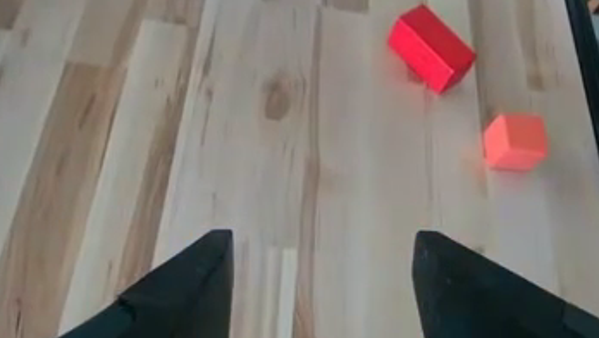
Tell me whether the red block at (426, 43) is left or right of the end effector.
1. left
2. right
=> 2
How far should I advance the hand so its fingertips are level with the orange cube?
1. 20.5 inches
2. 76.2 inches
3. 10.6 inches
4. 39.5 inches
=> 3
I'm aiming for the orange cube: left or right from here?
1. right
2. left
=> 1
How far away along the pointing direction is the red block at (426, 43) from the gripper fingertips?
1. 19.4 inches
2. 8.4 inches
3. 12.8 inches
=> 3
